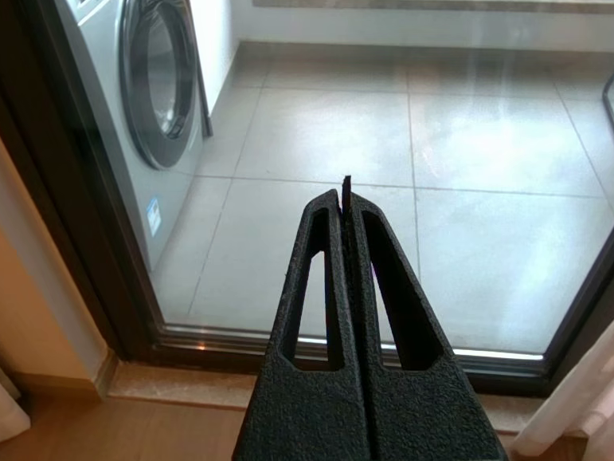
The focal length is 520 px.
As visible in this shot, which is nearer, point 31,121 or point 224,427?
point 31,121

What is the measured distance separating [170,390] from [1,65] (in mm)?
799

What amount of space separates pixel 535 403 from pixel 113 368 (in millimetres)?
991

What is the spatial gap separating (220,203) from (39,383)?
0.627 meters

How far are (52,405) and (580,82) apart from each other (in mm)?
1234

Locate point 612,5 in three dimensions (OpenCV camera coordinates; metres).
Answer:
(0.356, -0.262, 0.614)

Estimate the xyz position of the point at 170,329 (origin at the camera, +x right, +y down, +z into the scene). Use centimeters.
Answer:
(-32.0, 23.5, 121.5)

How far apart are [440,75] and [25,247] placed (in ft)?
2.347

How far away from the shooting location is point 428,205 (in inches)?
33.61

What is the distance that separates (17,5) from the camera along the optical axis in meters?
0.639

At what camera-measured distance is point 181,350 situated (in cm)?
120.3

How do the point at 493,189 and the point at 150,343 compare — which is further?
the point at 150,343

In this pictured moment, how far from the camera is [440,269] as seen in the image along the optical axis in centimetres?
96.5

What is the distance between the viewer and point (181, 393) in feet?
3.951

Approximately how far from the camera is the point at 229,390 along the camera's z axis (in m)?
1.183

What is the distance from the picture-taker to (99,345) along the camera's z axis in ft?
3.842

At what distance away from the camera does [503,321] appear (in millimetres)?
1050

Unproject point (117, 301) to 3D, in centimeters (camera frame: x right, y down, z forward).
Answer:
(-39.8, 15.1, 108.4)

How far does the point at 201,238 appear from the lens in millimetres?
1049

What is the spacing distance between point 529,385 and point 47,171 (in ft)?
3.478

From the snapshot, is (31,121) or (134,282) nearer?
(31,121)
